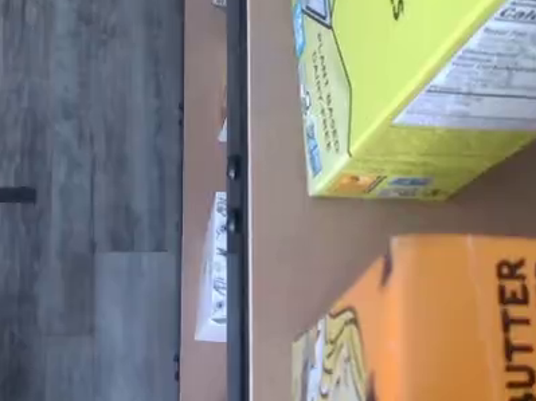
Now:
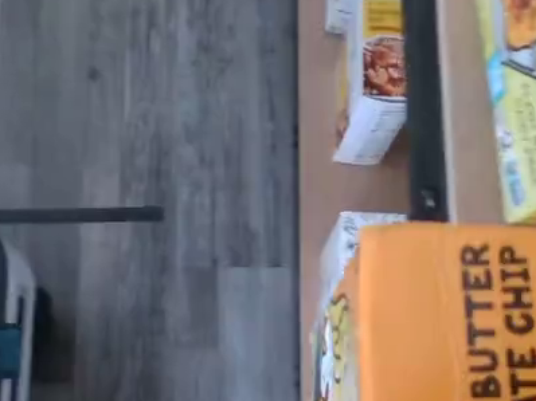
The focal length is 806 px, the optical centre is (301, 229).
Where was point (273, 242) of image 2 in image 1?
[156, 225]
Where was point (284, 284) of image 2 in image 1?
[168, 270]
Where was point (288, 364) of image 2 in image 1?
[170, 354]
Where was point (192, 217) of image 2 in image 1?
[69, 199]
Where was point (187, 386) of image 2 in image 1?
[59, 379]
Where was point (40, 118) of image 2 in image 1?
out of view
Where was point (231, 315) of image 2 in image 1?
[110, 303]
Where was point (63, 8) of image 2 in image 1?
out of view
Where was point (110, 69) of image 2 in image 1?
out of view
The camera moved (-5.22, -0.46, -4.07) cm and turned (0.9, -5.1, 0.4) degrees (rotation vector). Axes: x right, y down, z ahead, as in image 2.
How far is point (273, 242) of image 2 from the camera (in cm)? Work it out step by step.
Match in image 1: (156, 225)
Lens distortion: small
Without the rotation = (156, 225) rotated by (-0.9, 5.1, -0.4) degrees = (229, 238)
Parallax in x = 229 - 273 = -44 px
Pixels from centre = 229 - 301 = -72 px
Depth = (focal length · move right - pixels from centre · move ahead) / parallax = (806 · (-5.22) - (-72) · (-4.07)) / (-44) = (-4207.32 - 293.04) / (-44) = -4500.36 / (-44) = 102.3 cm
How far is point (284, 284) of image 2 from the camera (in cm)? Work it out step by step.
Match in image 1: (168, 270)
Lens distortion: small
Without the rotation = (168, 270) rotated by (-0.9, 5.1, -0.4) degrees = (241, 283)
Parallax in x = 241 - 284 = -43 px
Pixels from centre = 241 - 301 = -60 px
Depth = (focal length · move right - pixels from centre · move ahead) / parallax = (806 · (-5.22) - (-60) · (-4.07)) / (-43) = (-4207.32 - 244.2) / (-43) = -4451.52 / (-43) = 103.5 cm
